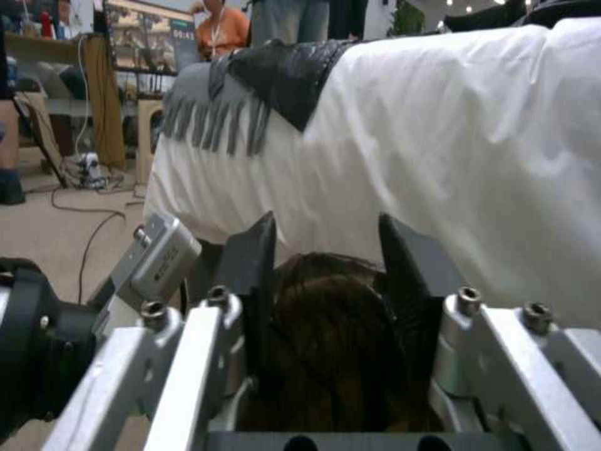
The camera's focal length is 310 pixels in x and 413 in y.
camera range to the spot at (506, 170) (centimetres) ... 30.5
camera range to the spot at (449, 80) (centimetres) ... 33.4
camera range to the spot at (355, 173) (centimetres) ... 41.8
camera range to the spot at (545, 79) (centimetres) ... 28.7
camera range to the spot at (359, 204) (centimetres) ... 42.2
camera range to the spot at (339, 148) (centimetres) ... 43.3
